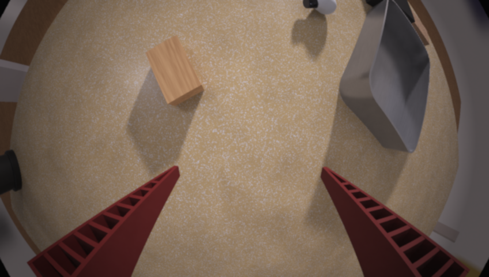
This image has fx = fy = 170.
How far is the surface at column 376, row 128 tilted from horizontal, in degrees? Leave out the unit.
90
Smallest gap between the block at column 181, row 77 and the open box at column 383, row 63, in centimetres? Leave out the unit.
15
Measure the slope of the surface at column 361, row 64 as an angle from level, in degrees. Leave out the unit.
90
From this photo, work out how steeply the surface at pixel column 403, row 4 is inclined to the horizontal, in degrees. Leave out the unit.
0
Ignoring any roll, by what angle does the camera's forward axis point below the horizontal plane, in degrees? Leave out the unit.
80
